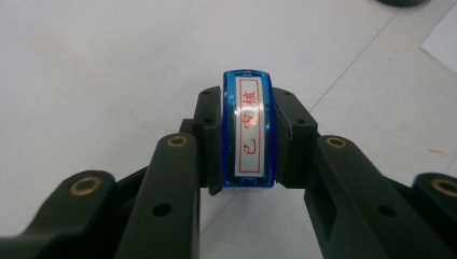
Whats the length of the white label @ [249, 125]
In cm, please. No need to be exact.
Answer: 4 centimetres
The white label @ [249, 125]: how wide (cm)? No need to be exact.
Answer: 1 centimetre
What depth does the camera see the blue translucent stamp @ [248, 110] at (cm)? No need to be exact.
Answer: 10 centimetres
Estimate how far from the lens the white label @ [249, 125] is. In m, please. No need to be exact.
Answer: 0.10 metres
